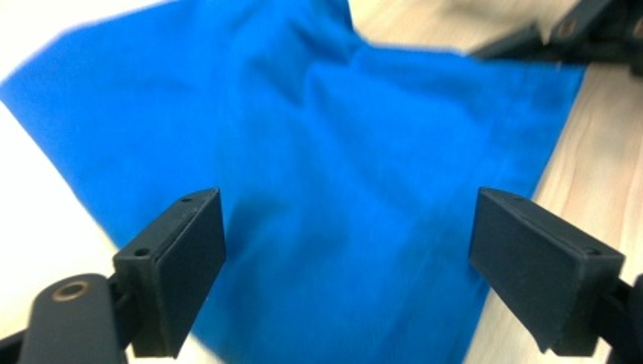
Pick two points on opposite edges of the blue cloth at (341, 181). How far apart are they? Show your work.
Real size ≈ 18.2 cm
Opposite edges: (67, 181), (536, 181)
Apparent size = 536 - 67 = 469 px
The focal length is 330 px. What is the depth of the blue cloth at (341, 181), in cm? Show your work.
Distance from the camera = focal length · real size / apparent size = 330 · 18.2 / 469 = 12.8 cm
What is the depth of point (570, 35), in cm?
11.8
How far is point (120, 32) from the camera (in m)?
0.178
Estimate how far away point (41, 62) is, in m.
0.169
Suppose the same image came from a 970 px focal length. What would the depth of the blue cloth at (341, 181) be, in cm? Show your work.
Distance from the camera = focal length · real size / apparent size = 970 · 18.2 / 469 = 37.6 cm
